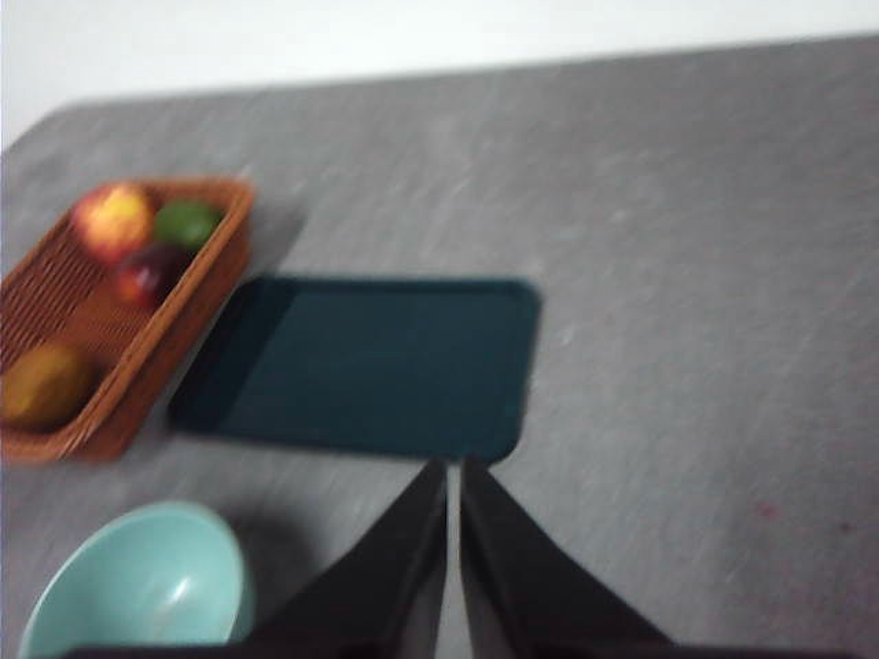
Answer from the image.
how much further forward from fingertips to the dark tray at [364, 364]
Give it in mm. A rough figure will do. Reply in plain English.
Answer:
The dark tray at [364, 364]: 318 mm.
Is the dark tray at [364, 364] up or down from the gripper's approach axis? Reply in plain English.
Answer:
You'd move down.
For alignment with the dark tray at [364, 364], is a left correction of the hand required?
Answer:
yep
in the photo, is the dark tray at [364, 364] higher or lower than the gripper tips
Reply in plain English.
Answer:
The dark tray at [364, 364] is higher in the photo.
